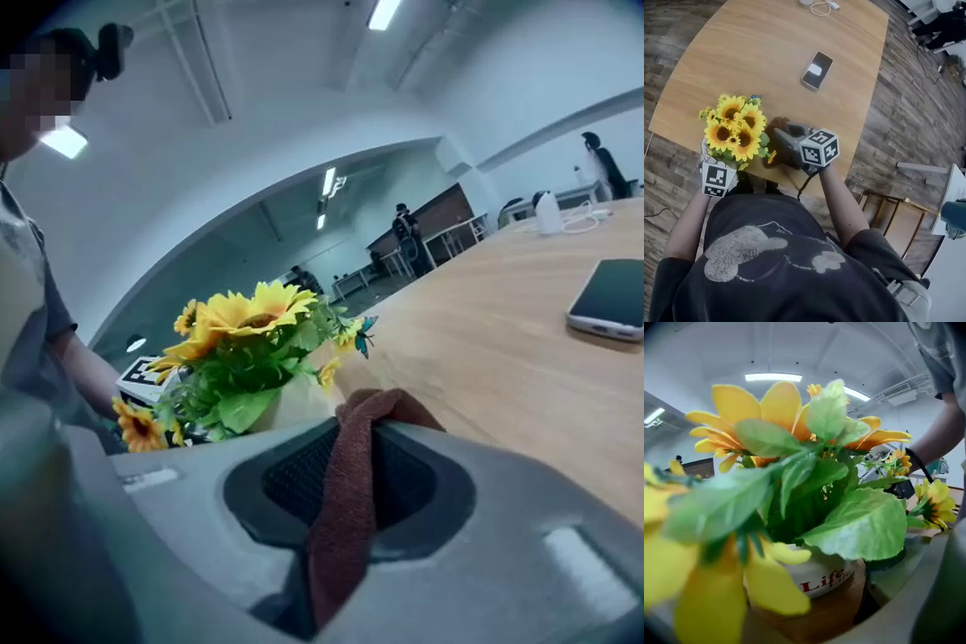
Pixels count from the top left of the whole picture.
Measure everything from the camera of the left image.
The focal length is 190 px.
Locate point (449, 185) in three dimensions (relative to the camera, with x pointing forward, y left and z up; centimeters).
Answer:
(247.6, -217.4, 248.6)

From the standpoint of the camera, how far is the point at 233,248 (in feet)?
16.454

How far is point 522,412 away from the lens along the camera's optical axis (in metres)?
0.079

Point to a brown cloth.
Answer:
[342,521]

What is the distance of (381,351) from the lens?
0.293 metres

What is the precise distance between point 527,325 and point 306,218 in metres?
5.778

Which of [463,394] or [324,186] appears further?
[324,186]

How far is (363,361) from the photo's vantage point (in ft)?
0.977

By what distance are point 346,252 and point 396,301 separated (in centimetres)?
512.4

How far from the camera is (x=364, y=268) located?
5225mm

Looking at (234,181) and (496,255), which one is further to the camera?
(234,181)

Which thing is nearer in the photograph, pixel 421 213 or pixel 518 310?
pixel 518 310

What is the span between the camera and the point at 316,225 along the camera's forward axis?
512.0 cm

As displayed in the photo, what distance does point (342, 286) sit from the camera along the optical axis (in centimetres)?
526.1

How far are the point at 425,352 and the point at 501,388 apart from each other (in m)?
0.114

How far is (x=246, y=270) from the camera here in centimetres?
520.2

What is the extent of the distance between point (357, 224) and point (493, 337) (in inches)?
224.14

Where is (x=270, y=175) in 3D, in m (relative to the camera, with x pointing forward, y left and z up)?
(1.799, 0.610, 1.592)
